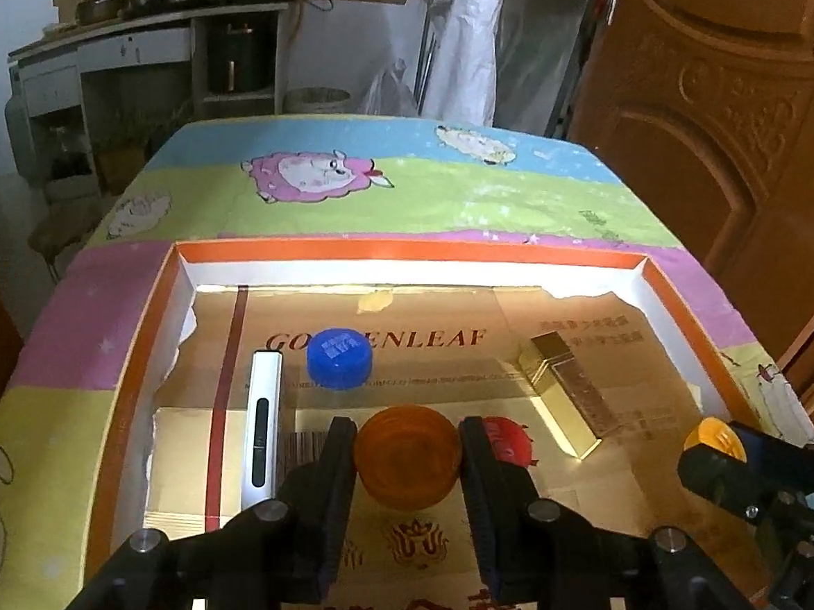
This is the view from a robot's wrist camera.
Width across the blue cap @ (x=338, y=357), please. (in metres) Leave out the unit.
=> 0.030
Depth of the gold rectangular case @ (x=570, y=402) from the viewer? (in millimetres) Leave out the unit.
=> 177
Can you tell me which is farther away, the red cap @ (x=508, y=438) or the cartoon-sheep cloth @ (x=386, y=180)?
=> cartoon-sheep cloth
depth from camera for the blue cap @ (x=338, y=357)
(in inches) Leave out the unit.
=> 7.2
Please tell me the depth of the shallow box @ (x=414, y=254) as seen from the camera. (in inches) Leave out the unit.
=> 9.2
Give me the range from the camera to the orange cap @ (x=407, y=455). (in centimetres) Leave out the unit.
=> 11.2
